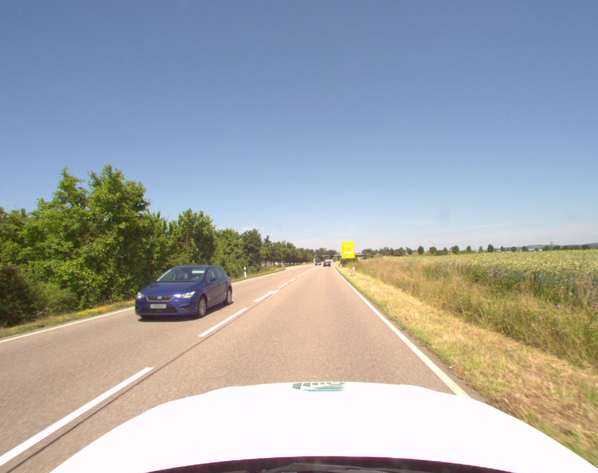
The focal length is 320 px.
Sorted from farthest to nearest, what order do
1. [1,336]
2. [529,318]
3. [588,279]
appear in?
1. [588,279]
2. [1,336]
3. [529,318]

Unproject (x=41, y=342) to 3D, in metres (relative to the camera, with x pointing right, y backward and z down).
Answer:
(-5.09, -6.54, 2.09)

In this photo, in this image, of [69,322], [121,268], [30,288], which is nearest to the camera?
[69,322]

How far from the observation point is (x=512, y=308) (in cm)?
674

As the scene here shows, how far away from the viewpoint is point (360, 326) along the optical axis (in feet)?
23.7

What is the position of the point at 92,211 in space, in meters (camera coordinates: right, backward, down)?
(-8.46, -13.85, -0.96)

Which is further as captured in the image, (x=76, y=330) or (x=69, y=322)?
(x=69, y=322)

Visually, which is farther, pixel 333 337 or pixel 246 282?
pixel 246 282

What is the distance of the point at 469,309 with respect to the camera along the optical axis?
8603mm

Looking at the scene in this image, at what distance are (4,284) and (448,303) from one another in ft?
44.2

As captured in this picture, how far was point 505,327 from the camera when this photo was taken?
693 centimetres

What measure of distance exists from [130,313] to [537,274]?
12.3 m

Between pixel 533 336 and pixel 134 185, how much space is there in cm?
1621

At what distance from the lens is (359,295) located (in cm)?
1364

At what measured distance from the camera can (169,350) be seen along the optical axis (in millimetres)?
5666

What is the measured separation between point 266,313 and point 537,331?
21.5 feet

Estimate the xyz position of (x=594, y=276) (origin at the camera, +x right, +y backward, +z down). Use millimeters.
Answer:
(7138, -7409, 957)

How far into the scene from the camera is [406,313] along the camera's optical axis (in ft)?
28.0

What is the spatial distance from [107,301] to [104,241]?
8.08 ft

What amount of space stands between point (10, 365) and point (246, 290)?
1199cm

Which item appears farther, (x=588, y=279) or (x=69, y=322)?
(x=69, y=322)

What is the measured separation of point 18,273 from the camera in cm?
1070

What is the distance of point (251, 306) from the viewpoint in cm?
1079
